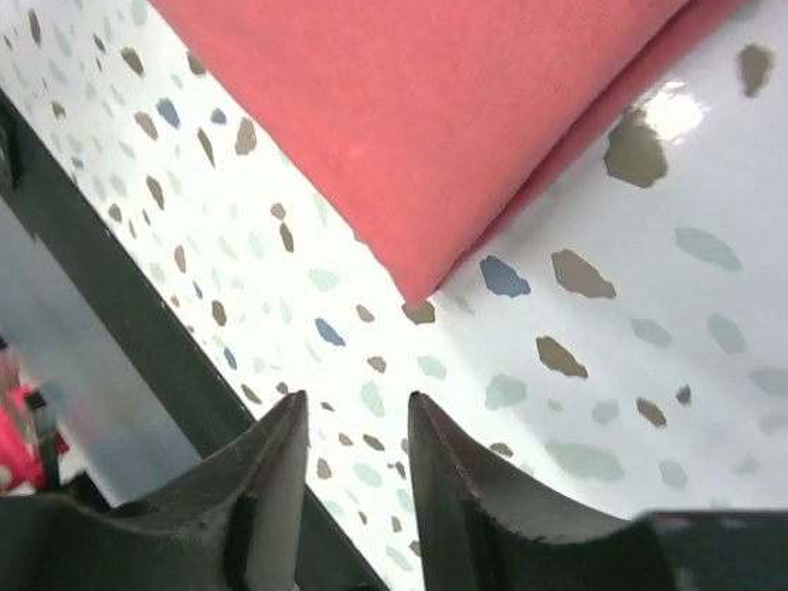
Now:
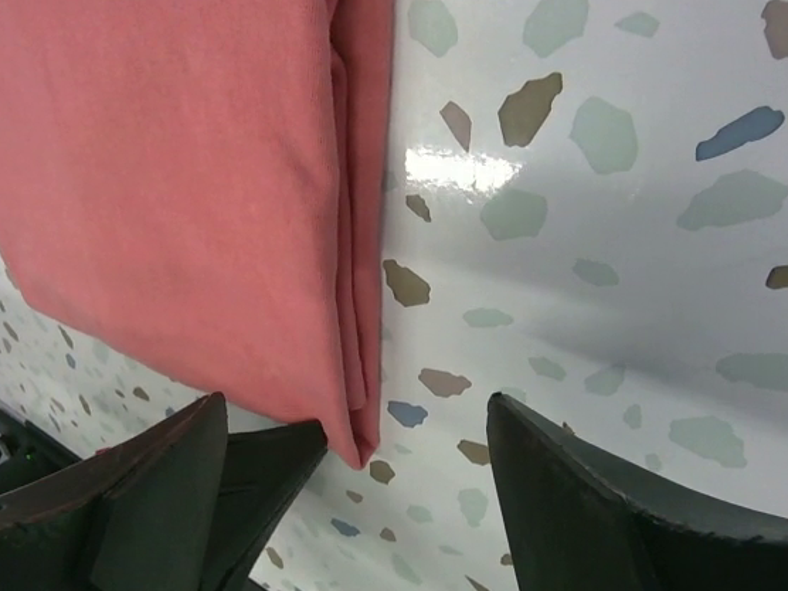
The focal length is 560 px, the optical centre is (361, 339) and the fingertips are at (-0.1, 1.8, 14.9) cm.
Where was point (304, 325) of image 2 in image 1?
[482, 133]
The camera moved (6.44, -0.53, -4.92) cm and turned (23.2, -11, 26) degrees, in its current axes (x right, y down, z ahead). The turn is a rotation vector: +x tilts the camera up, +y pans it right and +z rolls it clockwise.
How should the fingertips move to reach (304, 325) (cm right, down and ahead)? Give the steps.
Same point in image 1: (482, 133)
Lens distortion: small
With the camera's turn undone = (482, 133) rotated by (-23.2, 11, -26) degrees = (532, 303)
Disparity in x = 532 - 304 = 228 px
Pixels from centre = 532 - 361 = 171 px
Depth = (focal length * move right - pixels from centre * move ahead) / disparity = (560 * 6.44 - 171 * (-4.92)) / 228 = (3606.4 - (-841.32)) / 228 = 4447.72 / 228 = 19.5 cm
Right of the camera = (x - centre x) * depth / focal length = (304 - 361) * 19.5 / 560 = -2.0 cm
Down from the camera = (y - centre y) * depth / focal length = (325 - 339) * 19.5 / 560 = -0.5 cm
Offset = (right, down, depth) - fingertips = (-2.0, -0.5, 19.5) - (-0.1, 1.8, 14.9) = (-1.9, -2.3, 4.6) cm
Between the fingers? no
